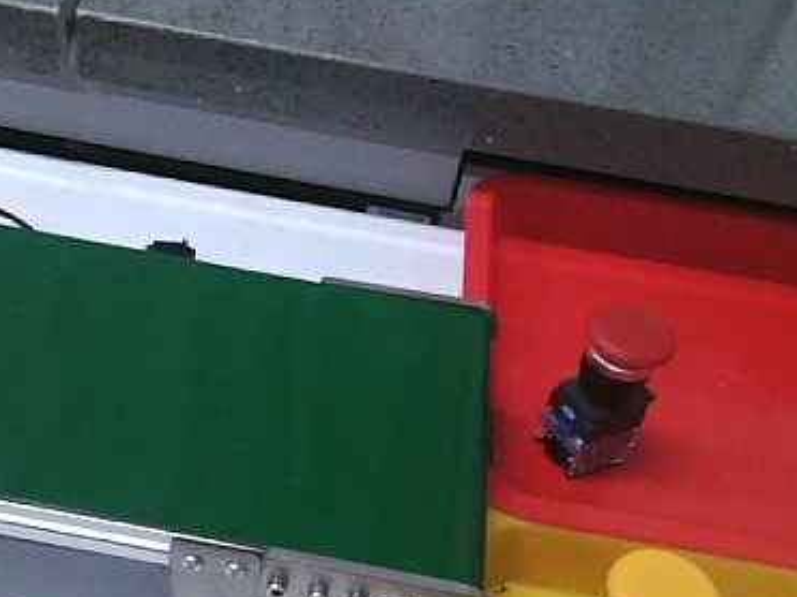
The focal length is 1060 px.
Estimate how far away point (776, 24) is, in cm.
62.4
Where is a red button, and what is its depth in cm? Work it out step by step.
Position in the image: (626, 336)
Opposite edges: (588, 332), (675, 343)
Span in the image = sqrt((675 - 588)**2 + (343 - 332)**2) = 88 px
Physical span ~ 3.5 cm
Distance from the camera = focal length * physical span / span in the image = 1060 * 3.5 / 88 = 42.2 cm
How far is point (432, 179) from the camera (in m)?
0.605
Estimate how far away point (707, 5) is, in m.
0.634
